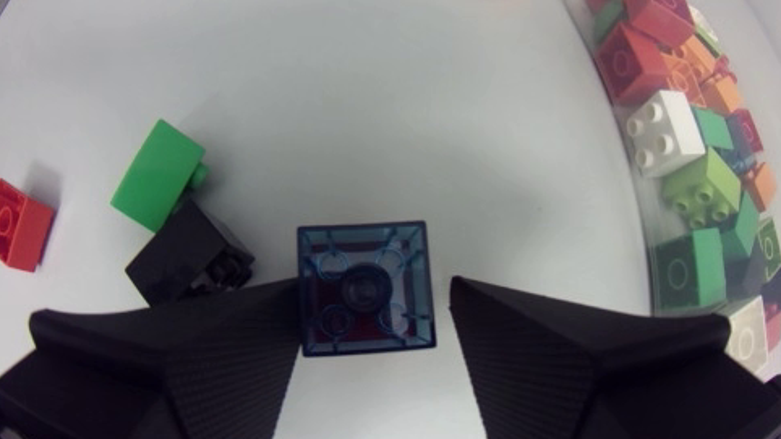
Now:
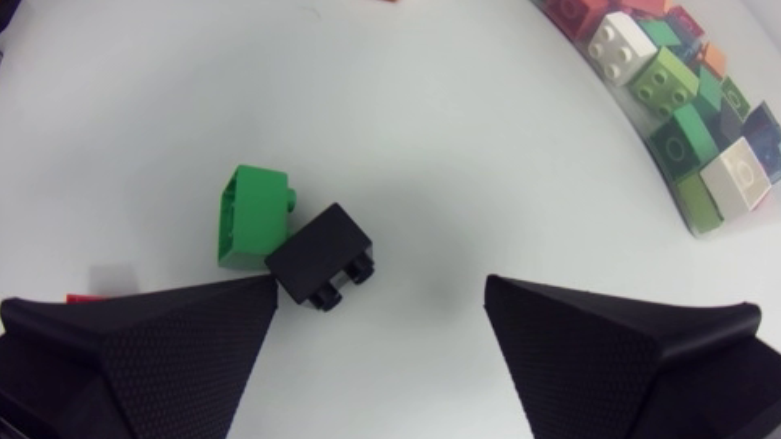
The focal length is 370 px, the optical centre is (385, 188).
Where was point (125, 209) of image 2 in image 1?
[80, 117]
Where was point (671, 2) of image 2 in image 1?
[740, 102]
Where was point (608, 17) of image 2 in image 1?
[662, 93]
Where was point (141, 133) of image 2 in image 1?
[124, 47]
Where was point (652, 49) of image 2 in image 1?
[699, 149]
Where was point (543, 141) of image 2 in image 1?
[528, 206]
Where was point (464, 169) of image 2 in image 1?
[418, 203]
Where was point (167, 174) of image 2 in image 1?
[127, 96]
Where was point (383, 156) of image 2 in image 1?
[333, 155]
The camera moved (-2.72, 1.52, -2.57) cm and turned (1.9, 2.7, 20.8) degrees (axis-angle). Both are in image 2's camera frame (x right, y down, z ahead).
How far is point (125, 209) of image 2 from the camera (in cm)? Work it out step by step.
Same point in image 1: (80, 117)
Lens distortion: too large to triangulate
Depth ≈ 15.1 cm
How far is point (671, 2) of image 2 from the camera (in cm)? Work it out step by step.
Same point in image 1: (740, 102)
Lens distortion: too large to triangulate
Depth ≈ 11.0 cm
